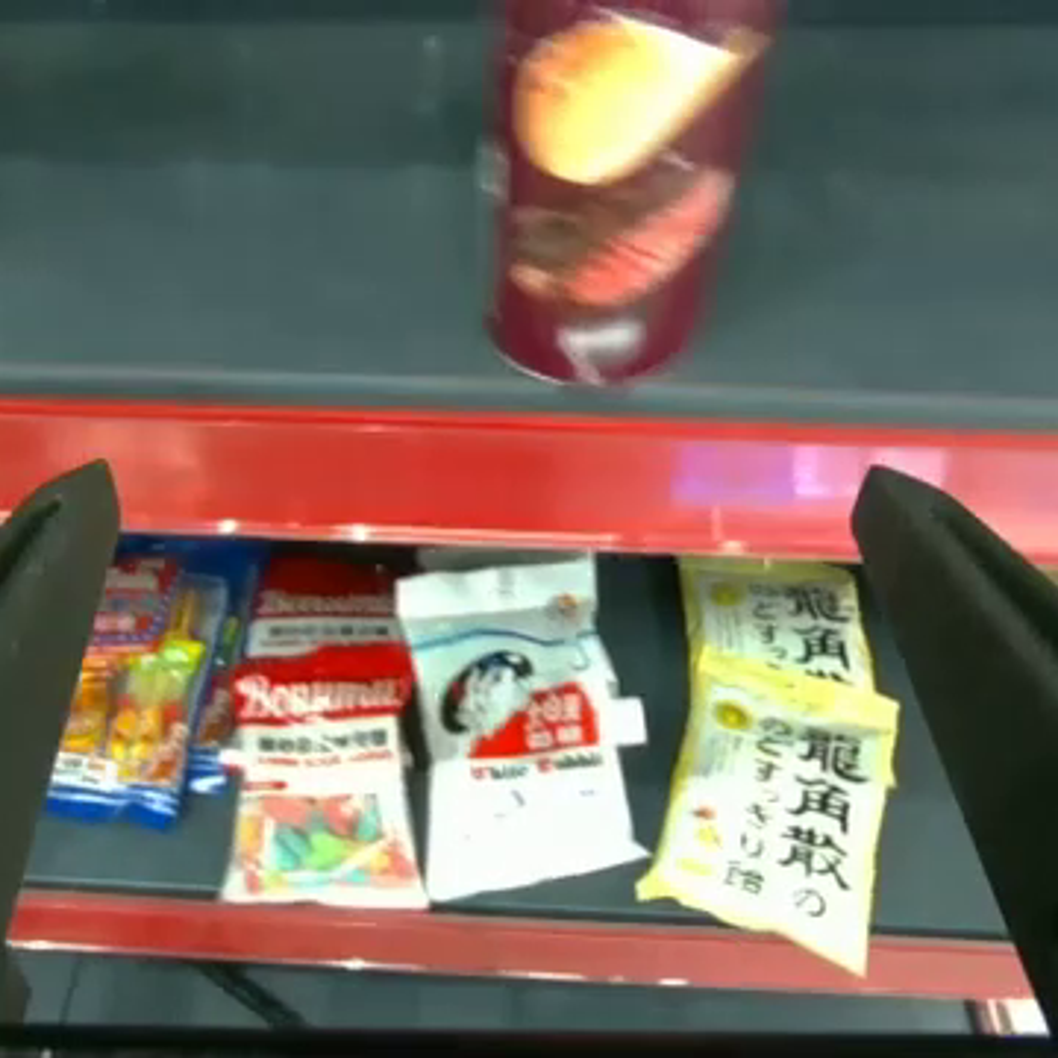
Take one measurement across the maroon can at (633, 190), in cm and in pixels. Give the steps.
True size: about 5.8 cm
Edges: (501, 188), (733, 193)
Size in pixels = sqrt((733 - 501)^2 + (193 - 188)^2) = 232 px
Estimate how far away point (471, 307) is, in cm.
31.5
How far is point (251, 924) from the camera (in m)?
0.62
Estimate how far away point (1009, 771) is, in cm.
9.3
